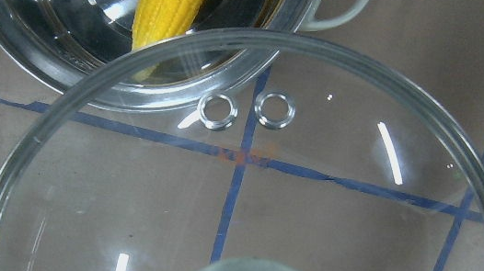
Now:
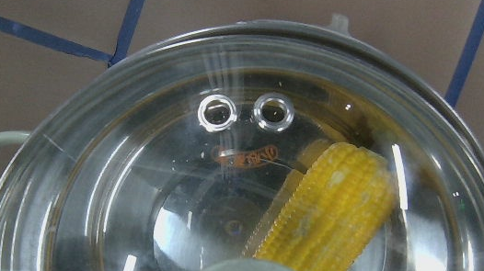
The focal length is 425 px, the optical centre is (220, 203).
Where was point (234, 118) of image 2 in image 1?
out of view
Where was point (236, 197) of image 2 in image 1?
out of view
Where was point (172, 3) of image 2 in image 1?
out of view
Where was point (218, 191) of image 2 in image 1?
out of view
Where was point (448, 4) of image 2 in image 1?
out of view
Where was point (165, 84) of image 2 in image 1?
out of view
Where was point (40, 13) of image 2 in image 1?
out of view
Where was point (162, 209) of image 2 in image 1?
out of view
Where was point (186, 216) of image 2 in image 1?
out of view
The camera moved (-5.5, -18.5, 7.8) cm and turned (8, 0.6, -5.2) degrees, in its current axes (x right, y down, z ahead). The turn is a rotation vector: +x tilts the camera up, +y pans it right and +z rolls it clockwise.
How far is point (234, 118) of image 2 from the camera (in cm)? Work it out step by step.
Match in image 1: out of view, so can't triangulate
Depth ≈ 24.9 cm
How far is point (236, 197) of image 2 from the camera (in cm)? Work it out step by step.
Match in image 1: out of view, so can't triangulate
Depth ≈ 28.3 cm
